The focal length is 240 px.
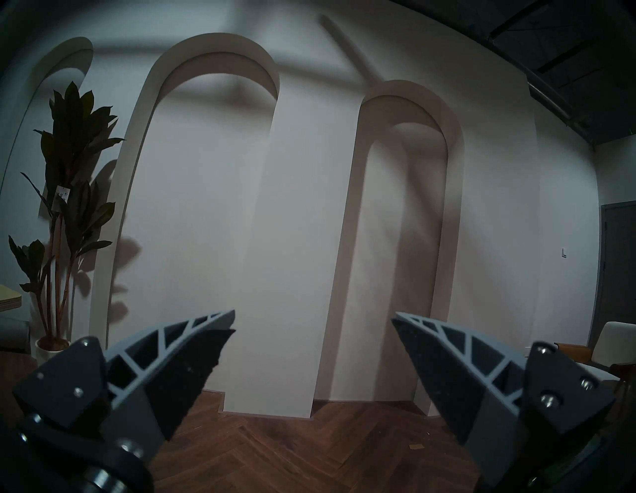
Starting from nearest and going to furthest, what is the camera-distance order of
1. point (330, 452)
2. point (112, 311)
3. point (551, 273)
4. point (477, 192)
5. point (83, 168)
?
point (330, 452) < point (83, 168) < point (112, 311) < point (477, 192) < point (551, 273)

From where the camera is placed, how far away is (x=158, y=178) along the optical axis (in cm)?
137.2

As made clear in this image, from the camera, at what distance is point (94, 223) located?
106.7 centimetres

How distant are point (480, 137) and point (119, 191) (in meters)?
2.405

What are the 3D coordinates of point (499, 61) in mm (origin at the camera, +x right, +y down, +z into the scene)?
(1683, -1693, 1722)

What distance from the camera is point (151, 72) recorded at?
121.6 centimetres

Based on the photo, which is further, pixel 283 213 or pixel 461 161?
pixel 461 161

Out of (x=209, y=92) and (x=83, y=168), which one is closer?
(x=83, y=168)

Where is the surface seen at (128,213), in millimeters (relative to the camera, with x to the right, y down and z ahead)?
(-1121, -204, 1334)

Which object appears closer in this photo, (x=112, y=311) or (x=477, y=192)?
(x=112, y=311)

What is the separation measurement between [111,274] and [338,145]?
1.557 meters

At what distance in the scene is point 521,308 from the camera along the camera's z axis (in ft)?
5.262

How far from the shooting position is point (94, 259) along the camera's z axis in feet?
3.675

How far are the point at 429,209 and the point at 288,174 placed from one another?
41.46 inches

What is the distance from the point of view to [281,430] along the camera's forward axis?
1.138 metres

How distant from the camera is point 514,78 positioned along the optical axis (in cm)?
174.8

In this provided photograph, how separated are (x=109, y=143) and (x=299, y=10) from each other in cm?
147.7

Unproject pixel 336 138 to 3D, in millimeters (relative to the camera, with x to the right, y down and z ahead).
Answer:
(129, -637, 1383)

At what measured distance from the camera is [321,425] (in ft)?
4.034

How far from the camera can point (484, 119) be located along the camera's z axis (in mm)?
1617

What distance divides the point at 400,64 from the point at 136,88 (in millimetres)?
1690

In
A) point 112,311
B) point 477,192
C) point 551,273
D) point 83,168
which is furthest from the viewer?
point 551,273

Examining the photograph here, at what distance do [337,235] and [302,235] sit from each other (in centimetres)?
20.0
